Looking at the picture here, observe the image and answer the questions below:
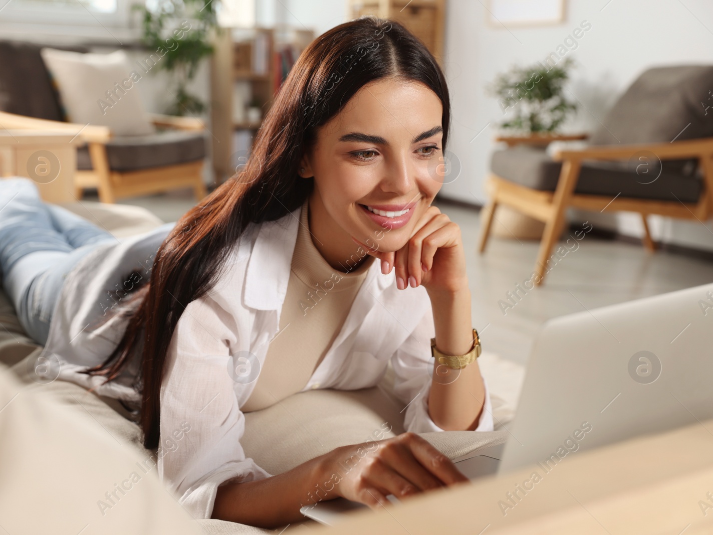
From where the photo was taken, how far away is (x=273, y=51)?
5162mm

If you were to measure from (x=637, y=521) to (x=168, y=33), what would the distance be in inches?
196

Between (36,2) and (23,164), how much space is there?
116 inches

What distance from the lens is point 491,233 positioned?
413 centimetres

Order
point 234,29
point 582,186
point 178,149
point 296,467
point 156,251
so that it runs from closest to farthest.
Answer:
point 296,467 → point 156,251 → point 582,186 → point 178,149 → point 234,29

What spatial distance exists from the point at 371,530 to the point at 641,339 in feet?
0.88

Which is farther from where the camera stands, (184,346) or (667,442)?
(184,346)

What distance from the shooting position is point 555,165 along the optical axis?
3124 mm

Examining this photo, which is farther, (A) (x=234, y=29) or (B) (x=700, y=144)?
(A) (x=234, y=29)

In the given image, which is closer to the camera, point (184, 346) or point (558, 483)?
point (558, 483)

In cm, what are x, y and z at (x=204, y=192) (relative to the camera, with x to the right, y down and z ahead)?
(-90, -44, 411)

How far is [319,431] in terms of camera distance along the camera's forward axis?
1050 millimetres

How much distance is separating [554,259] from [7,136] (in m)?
2.52

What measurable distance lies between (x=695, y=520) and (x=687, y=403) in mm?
147

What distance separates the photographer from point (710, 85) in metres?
3.22

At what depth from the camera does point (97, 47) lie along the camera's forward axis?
476 cm

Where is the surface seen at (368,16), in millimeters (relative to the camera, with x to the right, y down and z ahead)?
(18, -369, 1030)

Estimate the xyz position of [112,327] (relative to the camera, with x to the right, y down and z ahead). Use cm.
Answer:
(-43, 11, 122)

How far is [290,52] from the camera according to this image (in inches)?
205

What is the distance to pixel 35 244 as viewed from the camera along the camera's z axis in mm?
1590

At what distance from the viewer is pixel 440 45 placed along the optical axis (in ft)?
16.2

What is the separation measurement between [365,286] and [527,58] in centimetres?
364

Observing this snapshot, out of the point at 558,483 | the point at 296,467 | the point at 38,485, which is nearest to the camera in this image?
the point at 38,485
